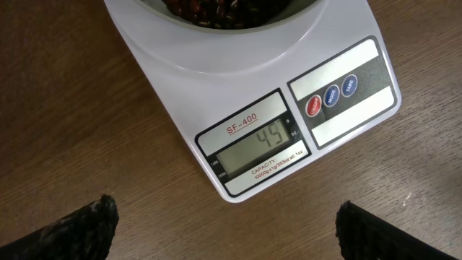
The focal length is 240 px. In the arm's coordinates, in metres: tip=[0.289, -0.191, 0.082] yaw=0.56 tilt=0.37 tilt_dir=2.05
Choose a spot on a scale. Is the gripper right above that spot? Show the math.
Scale: at (260, 147)
Where the gripper would land: (226, 169)
Offset right in the picture: about 0.024 m
Offset up in the picture: about 0.016 m
Picture right, in the arm's axes = (cos(yaw), sin(yaw)) = (cos(0.56), sin(0.56)) = (0.847, 0.531)
Picture up, in the arm's axes = (-sin(yaw), cos(yaw)) = (-0.531, 0.847)
Move = offset right * picture right + offset up * picture up = 0.024 * (0.847, 0.531) + 0.016 * (-0.531, 0.847) = (0.012, 0.026) m
New position = tip + move = (0.289, -0.191) + (0.012, 0.026) = (0.301, -0.165) m
Distance to move = sqrt(0.012^2 + 0.026^2) = 0.029 m
Lined up (within 0.02 m)? 0.029 >= 0.02, so no
